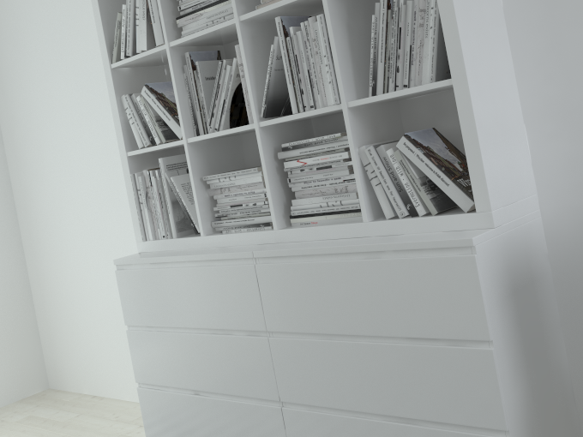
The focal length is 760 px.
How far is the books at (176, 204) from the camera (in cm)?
313.5
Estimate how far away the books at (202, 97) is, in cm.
299.4
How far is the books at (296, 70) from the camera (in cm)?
258.0
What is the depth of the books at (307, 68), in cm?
255.9
